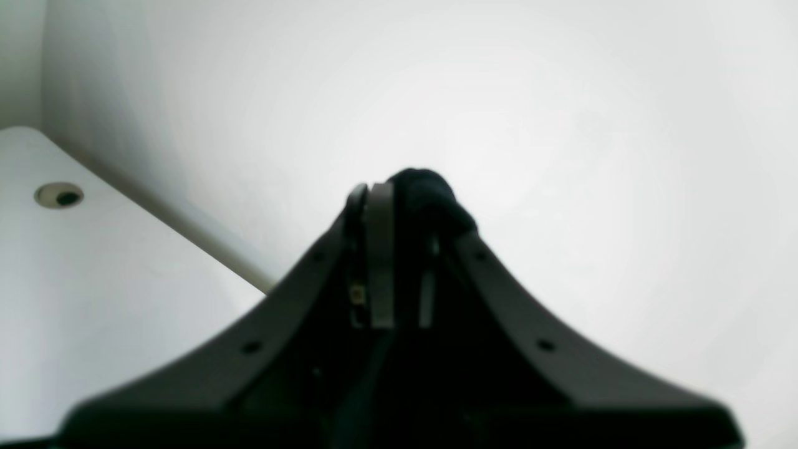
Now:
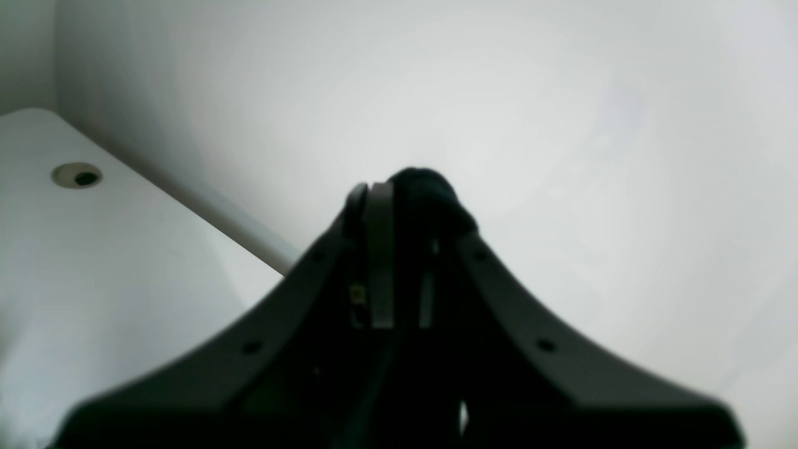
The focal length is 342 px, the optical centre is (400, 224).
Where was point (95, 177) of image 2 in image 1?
[76, 197]
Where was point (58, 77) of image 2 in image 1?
[44, 95]
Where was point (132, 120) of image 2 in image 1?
[117, 138]
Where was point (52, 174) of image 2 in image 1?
[35, 195]
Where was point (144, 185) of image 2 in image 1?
[127, 204]
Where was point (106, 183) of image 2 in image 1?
[88, 202]
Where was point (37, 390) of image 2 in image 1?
[9, 415]
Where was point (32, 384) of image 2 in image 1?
[5, 408]
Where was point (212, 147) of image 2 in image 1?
[196, 167]
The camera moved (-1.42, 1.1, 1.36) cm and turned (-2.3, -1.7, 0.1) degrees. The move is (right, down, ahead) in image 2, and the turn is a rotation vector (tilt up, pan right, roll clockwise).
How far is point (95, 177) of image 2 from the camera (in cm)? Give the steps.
Same point in image 1: (76, 197)
Lens distortion: small
Corrected for the turn = (76, 197) rotated by (2.3, 1.7, -0.1) degrees = (93, 185)
Parallax in y = 185 - 177 = 8 px, too small to triangulate
Depth by eye: about 59.2 cm
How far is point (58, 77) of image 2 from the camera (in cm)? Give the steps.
Same point in image 1: (44, 95)
Lens distortion: small
Corrected for the turn = (44, 95) rotated by (2.3, 1.7, -0.1) degrees = (59, 84)
Parallax in y = 84 - 77 = 7 px, too small to triangulate
Depth by eye: about 74.7 cm
